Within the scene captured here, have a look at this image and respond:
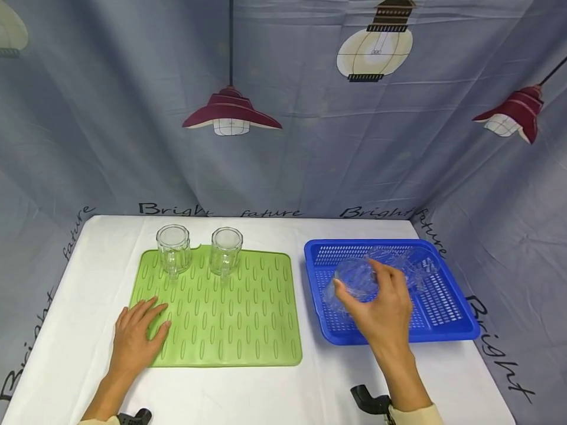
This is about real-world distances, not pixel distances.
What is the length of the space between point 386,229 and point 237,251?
503mm

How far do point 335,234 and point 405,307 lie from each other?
0.433 m

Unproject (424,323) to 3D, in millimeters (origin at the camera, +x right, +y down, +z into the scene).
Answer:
(347, 305, 741)

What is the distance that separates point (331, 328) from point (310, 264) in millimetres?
161

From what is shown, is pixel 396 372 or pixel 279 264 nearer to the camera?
pixel 396 372

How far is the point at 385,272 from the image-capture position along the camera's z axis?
50.2cm

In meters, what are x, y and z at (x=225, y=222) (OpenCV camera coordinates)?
(-0.179, 0.033, 0.847)

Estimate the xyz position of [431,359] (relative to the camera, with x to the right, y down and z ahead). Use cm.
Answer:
(34.3, 38.2, 70.1)

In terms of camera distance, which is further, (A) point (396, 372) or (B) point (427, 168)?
(B) point (427, 168)

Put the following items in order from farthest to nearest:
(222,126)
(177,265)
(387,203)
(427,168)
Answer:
(387,203) → (427,168) → (177,265) → (222,126)

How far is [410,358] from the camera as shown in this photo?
453 millimetres

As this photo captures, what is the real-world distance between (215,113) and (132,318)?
509 millimetres

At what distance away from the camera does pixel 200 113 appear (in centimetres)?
52.8

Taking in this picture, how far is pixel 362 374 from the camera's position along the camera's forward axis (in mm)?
630

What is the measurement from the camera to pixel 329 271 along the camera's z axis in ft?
2.219

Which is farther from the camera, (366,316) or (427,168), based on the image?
(427,168)

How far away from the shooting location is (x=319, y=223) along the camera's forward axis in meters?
0.928

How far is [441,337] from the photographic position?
70.0 cm

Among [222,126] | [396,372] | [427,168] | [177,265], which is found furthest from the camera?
[427,168]

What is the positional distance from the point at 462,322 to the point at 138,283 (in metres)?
0.766

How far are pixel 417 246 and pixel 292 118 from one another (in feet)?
1.562

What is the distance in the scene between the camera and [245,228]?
0.856 m

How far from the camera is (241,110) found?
53.8cm
